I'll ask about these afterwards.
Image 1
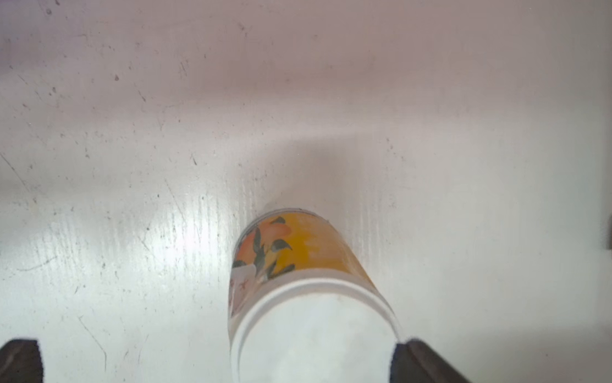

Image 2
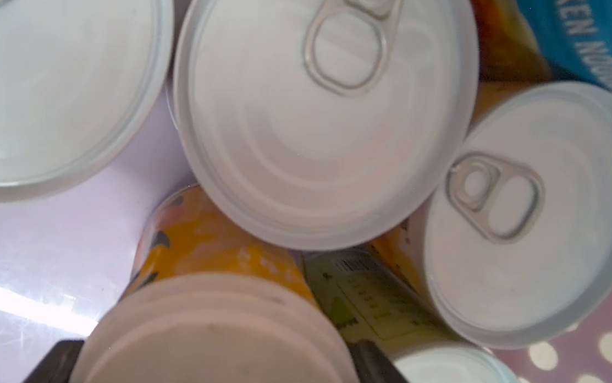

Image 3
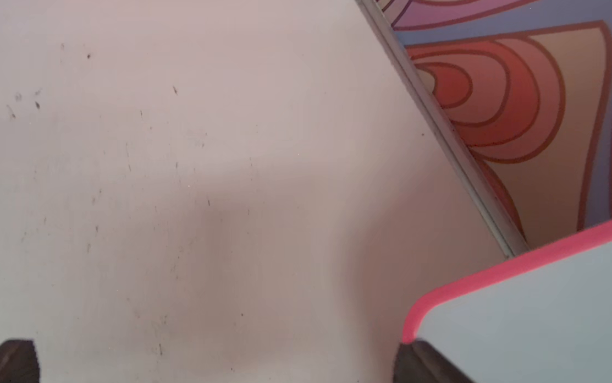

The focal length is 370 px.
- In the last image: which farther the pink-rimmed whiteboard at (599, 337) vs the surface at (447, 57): the surface at (447, 57)
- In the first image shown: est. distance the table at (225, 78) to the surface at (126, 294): 0.130 m
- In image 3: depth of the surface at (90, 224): 0.203 m
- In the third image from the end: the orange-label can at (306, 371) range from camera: 0.151 m
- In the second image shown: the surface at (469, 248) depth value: 0.121 m
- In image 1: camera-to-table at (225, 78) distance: 0.183 m
